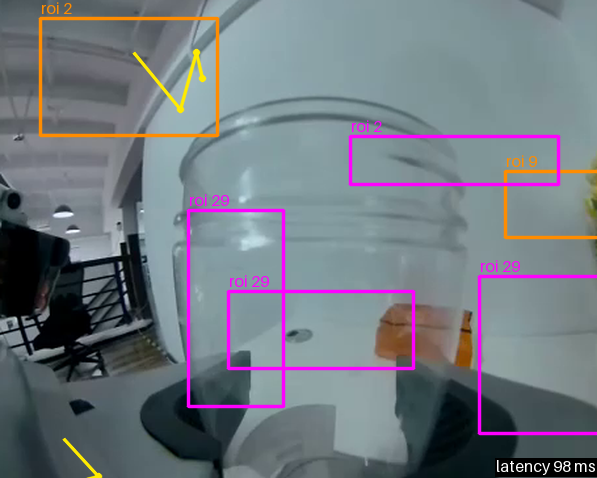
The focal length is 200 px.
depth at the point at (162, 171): 113.4 cm
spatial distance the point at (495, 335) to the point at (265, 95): 86.9 cm
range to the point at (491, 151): 24.6 cm
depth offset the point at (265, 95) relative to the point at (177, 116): -43.5 cm
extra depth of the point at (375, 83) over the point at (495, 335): 13.2 cm
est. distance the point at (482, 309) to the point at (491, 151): 29.5 cm
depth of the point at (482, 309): 26.4 cm
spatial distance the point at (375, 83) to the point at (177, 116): 115.2 cm
